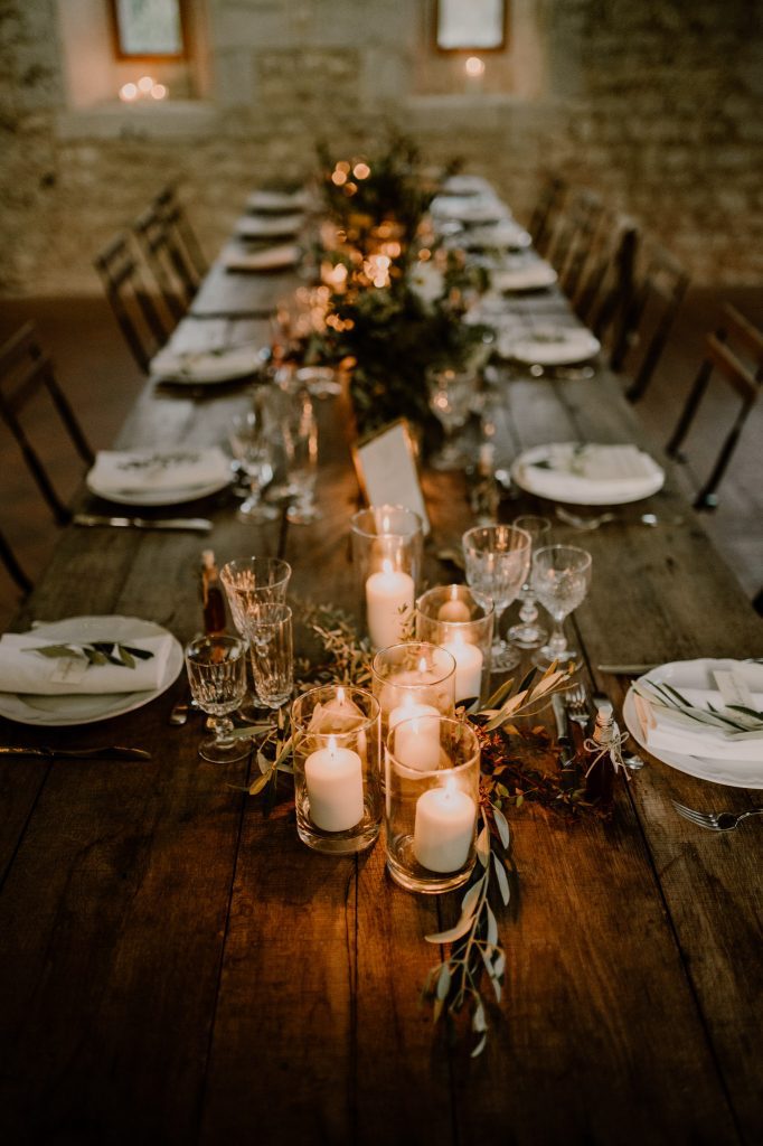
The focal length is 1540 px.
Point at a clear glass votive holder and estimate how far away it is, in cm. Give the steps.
Position in the image: (431, 804)
Endpoints: (429, 893), (435, 716)
Apparent size = √((435 - 429)² + (893 - 716)²) = 177 px
Real size ≈ 16.1 cm
Depth = focal length · real size / apparent size = 1540 · 16.1 / 177 = 140.1 cm
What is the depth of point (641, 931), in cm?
137.5
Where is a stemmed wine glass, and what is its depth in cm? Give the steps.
Position in the image: (253, 603)
Endpoints: (248, 720), (255, 557)
Apparent size = √((255 - 248)² + (720 - 557)²) = 163 px
Real size ≈ 17.8 cm
Depth = focal length · real size / apparent size = 1540 · 17.8 / 163 = 168.2 cm
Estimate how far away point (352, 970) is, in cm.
134.2
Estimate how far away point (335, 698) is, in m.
1.48
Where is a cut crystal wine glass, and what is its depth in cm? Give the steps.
Position in the image: (498, 575)
Endpoints: (495, 525), (504, 672)
Apparent size = √((504 - 495)² + (672 - 525)²) = 147 px
Real size ≈ 16.5 cm
Depth = focal length · real size / apparent size = 1540 · 16.5 / 147 = 172.9 cm
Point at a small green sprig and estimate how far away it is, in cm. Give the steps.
Position in the image: (473, 935)
Endpoints: (473, 1055), (496, 808)
Apparent size = √((496 - 473)² + (1055 - 808)²) = 248 px
Real size ≈ 21.6 cm
Depth = focal length · real size / apparent size = 1540 · 21.6 / 248 = 134.1 cm
